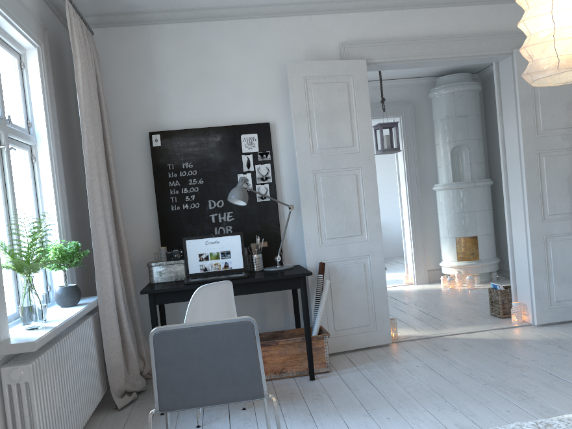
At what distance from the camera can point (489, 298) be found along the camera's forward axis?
18.1ft

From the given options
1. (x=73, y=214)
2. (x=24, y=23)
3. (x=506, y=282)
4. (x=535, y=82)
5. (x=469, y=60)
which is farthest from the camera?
(x=506, y=282)

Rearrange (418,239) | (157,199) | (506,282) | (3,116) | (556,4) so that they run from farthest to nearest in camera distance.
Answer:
(418,239) > (506,282) > (157,199) > (3,116) > (556,4)

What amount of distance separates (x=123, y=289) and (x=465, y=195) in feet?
16.0

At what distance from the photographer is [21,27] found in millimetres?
3295

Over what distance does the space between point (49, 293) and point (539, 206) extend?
12.7ft

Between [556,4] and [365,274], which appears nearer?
[556,4]

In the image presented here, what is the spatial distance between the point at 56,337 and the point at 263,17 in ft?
9.68

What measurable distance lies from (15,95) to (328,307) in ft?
8.78

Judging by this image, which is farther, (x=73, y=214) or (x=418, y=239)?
(x=418, y=239)

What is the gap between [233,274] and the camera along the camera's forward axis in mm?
4097

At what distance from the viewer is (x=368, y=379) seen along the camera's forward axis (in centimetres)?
387

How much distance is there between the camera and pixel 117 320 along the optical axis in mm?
3781

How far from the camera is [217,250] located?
167 inches

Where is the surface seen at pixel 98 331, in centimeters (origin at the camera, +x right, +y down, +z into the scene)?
(-124, 77, 377)

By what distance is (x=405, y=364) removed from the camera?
4139 mm

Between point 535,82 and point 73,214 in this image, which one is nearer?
point 535,82

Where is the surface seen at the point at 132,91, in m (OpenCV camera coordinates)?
(-1.20, -0.97, 4.56)

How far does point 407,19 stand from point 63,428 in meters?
3.95

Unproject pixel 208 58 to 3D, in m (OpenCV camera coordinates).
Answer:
(-0.61, -1.24, 4.63)

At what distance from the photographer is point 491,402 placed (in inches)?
127

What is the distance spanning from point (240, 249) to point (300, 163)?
2.76 feet

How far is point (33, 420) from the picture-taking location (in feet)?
8.00
